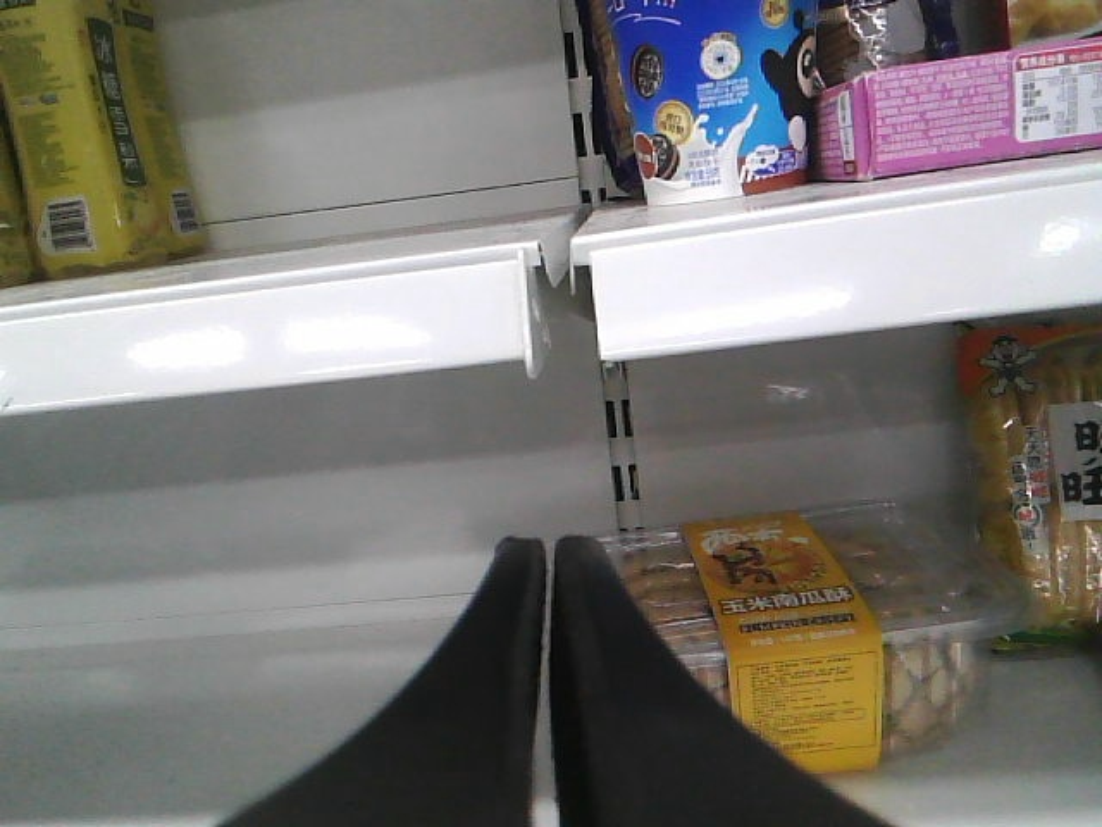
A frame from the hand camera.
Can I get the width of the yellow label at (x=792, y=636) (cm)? 7.2 centimeters.
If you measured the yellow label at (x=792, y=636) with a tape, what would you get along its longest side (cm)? 14.7 centimeters.
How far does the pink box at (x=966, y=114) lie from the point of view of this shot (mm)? 279 millimeters.
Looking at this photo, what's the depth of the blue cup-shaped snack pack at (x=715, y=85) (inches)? 12.5 inches.
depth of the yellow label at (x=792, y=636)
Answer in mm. 397 millimeters.
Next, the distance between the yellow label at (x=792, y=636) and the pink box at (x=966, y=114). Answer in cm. 23.8 centimeters.
